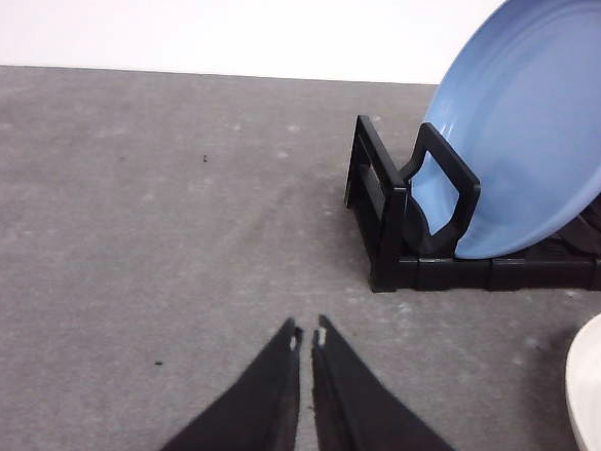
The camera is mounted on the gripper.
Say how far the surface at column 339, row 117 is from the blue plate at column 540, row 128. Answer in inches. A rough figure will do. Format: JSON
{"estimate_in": 12}
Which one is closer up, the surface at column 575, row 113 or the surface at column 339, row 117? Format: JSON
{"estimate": "surface at column 575, row 113"}
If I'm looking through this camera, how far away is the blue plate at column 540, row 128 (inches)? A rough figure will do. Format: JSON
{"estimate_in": 12}
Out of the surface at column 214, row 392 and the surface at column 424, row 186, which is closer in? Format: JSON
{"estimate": "surface at column 214, row 392"}
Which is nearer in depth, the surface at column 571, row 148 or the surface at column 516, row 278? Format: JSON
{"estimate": "surface at column 571, row 148"}
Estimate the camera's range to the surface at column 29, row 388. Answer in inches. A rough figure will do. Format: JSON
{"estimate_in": 9}
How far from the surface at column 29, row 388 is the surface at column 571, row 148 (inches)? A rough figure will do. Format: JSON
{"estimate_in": 13}
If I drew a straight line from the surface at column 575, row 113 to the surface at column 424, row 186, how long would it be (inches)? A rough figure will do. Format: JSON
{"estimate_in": 5}
